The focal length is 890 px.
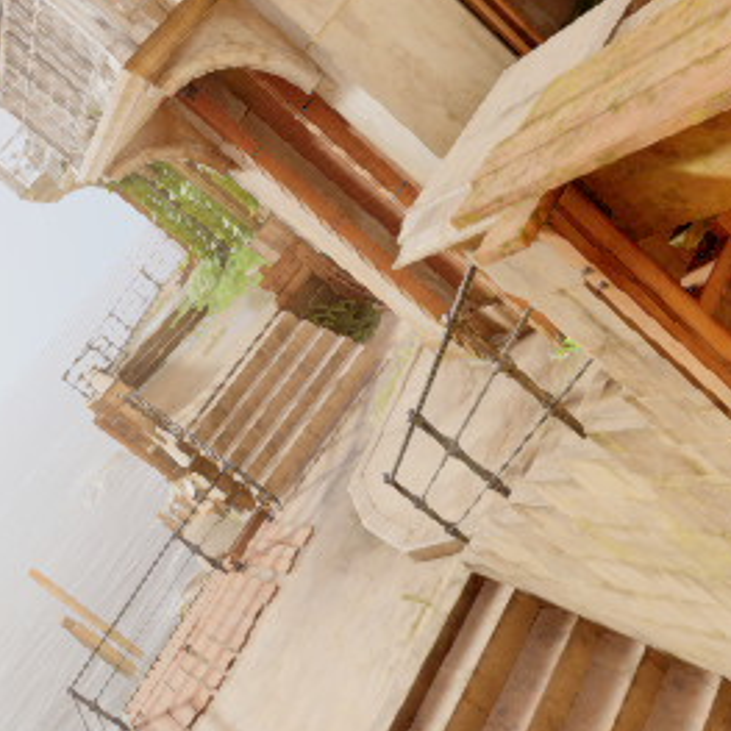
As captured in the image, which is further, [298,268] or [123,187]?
[123,187]

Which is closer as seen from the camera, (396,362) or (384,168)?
(384,168)

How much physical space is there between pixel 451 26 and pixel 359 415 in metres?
6.53

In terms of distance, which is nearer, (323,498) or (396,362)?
(323,498)

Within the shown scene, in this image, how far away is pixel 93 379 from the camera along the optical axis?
824 inches

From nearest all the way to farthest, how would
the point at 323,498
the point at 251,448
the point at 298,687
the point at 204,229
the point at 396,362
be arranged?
1. the point at 298,687
2. the point at 323,498
3. the point at 396,362
4. the point at 251,448
5. the point at 204,229

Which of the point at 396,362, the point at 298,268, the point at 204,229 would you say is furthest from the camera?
the point at 204,229

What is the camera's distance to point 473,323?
32.6 ft

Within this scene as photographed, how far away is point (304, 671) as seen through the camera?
887cm

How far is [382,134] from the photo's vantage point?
23.4 feet

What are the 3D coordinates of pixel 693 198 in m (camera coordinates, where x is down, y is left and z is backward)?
(-0.43, -0.81, -2.24)

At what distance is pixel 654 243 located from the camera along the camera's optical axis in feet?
9.07

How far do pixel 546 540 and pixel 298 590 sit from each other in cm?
482

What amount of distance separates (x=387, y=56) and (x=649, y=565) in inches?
158

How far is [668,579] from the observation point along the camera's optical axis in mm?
5375

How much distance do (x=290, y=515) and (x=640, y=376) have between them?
30.2 feet

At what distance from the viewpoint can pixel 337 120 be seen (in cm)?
745

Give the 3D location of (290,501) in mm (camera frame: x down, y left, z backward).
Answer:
(1794, 1057, -12251)

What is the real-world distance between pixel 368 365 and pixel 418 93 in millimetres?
6764

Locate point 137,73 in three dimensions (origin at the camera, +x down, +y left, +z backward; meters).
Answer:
(-2.08, 1.62, -6.06)

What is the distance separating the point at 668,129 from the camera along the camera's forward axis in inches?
75.5

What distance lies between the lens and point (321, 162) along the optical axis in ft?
29.8

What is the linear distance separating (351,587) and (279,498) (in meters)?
3.55
